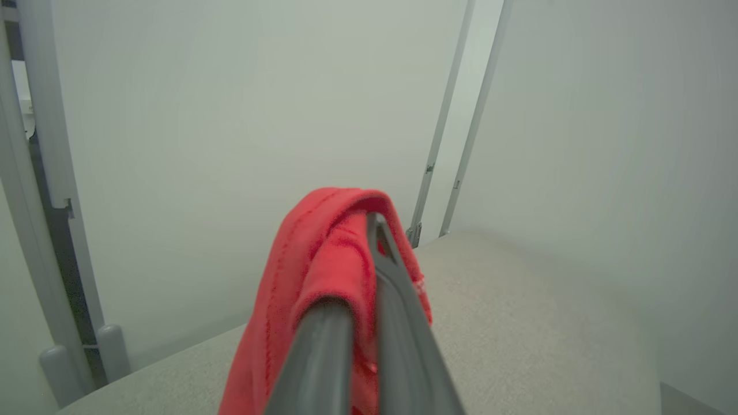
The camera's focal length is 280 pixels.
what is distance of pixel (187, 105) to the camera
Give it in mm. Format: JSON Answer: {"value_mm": 470}
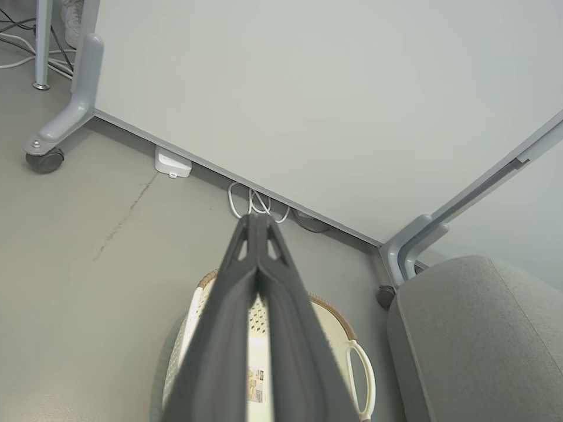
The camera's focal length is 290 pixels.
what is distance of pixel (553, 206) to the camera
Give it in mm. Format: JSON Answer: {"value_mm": 829}
